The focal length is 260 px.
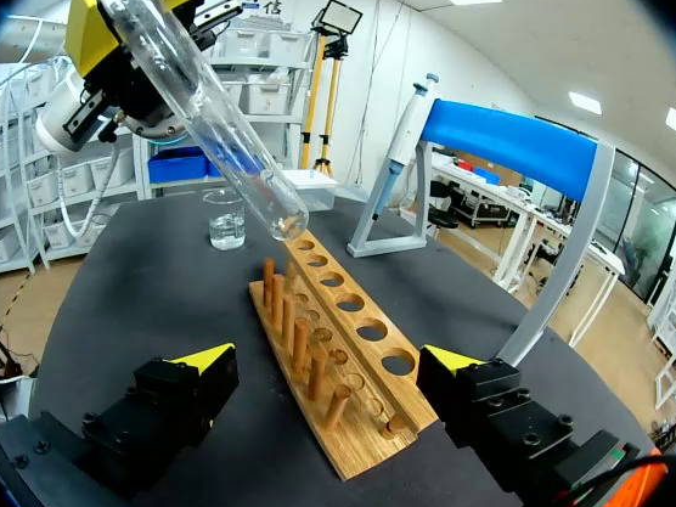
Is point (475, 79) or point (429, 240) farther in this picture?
point (475, 79)

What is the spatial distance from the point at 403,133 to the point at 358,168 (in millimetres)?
2500

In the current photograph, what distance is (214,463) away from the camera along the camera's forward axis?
0.13 meters

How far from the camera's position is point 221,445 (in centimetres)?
14.2

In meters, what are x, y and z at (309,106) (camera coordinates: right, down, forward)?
(-0.185, -0.993, 1.522)

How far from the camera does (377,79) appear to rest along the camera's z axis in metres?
2.23

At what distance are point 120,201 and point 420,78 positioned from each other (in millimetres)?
3310

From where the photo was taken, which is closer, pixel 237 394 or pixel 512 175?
pixel 237 394

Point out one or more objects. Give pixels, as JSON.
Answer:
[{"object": "tube", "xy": [208, 108]}, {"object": "beaker", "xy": [225, 219]}]

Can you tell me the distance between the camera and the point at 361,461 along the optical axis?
5.49 inches

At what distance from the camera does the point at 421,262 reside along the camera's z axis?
0.43 metres

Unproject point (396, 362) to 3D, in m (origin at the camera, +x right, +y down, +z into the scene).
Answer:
(0.062, 0.114, 0.246)

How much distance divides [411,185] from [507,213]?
170.9cm

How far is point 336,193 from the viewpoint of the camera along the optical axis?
59.1 centimetres

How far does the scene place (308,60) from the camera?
57.70 inches

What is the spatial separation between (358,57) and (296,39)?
0.99 m

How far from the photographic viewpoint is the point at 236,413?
0.561 ft

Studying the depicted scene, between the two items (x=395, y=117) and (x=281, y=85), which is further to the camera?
(x=395, y=117)
